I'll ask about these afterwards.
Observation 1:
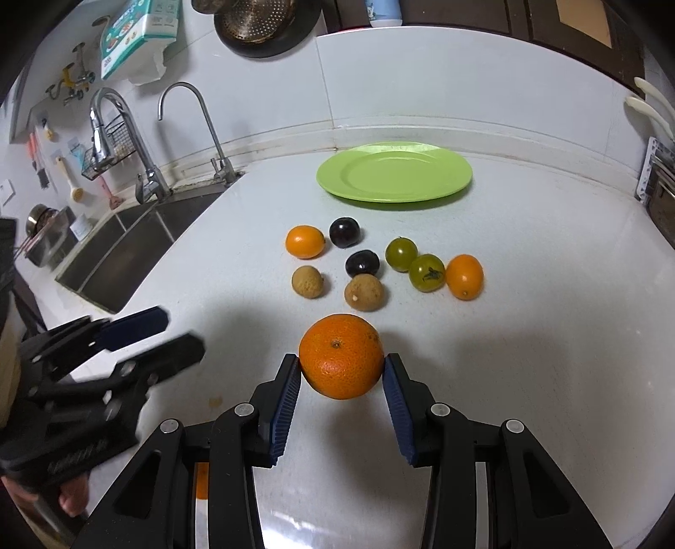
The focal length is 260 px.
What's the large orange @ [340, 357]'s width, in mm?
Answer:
Roughly 37 millimetres
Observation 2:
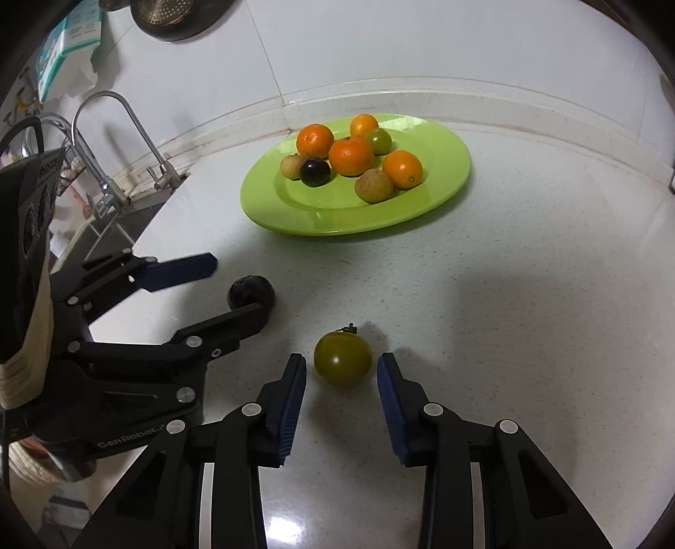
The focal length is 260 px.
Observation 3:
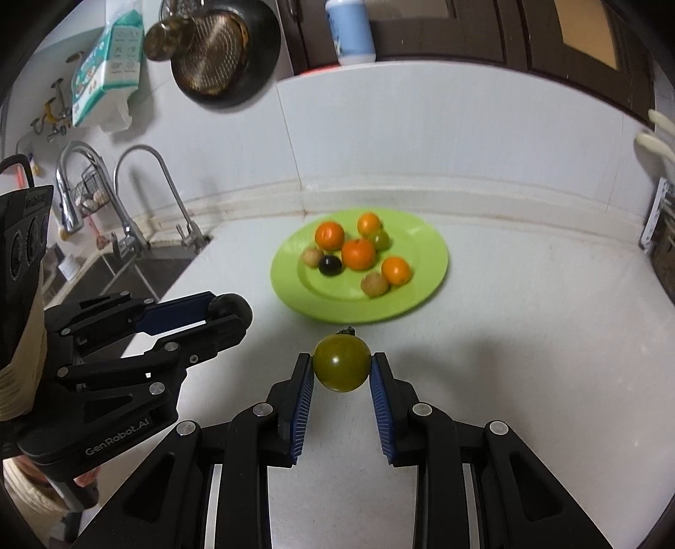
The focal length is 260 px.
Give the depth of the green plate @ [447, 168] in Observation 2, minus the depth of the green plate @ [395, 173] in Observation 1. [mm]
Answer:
-156 millimetres
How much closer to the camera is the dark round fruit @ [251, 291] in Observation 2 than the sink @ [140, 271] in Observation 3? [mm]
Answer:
410 millimetres
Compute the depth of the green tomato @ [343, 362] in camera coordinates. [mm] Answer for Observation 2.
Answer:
Roughly 111 millimetres
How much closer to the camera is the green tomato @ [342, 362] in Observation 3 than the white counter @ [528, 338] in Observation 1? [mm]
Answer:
51 millimetres
